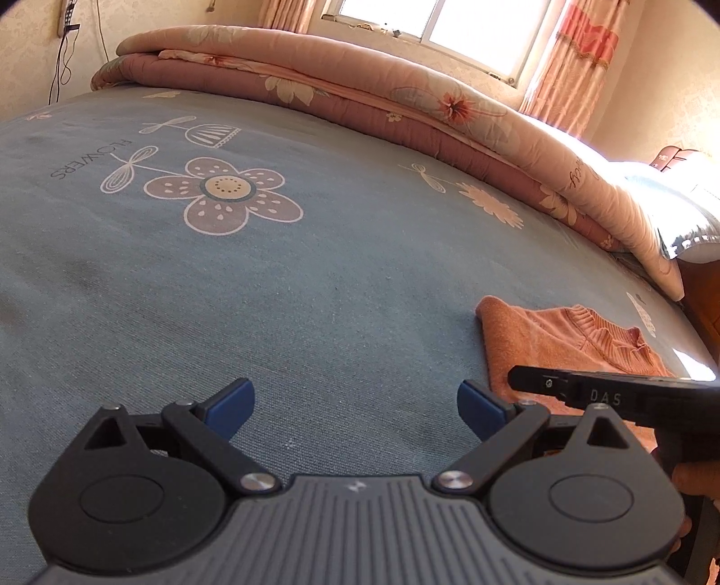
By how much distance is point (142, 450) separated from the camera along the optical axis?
0.063 meters

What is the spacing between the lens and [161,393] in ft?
0.500

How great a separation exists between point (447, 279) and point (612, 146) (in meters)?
2.279

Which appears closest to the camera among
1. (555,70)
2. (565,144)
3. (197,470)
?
(197,470)

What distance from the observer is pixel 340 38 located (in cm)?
173.1

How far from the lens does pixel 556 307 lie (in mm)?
369

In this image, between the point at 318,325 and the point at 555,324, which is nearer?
the point at 318,325

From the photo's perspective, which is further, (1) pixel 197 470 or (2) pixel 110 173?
(2) pixel 110 173

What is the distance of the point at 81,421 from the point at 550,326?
1.334 ft

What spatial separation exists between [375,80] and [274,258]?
0.593 meters

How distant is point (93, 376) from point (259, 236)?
18.5 centimetres

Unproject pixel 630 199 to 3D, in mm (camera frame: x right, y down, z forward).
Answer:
(745, -285, 650)

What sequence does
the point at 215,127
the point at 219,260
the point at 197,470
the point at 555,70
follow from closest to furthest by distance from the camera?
the point at 197,470 → the point at 219,260 → the point at 215,127 → the point at 555,70

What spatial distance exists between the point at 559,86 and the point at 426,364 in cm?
230.0

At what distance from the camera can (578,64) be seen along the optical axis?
4.553ft

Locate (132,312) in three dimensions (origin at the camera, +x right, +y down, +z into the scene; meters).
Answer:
(-0.143, 0.006, 0.181)

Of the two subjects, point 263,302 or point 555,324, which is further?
point 555,324

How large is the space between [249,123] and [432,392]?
1.785 ft

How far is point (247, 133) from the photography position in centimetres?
47.4

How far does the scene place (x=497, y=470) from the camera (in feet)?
0.200

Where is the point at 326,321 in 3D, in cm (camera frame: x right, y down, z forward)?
(-2.1, 1.2, 23.1)

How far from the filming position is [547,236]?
1.918ft

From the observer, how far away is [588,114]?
1.550 m
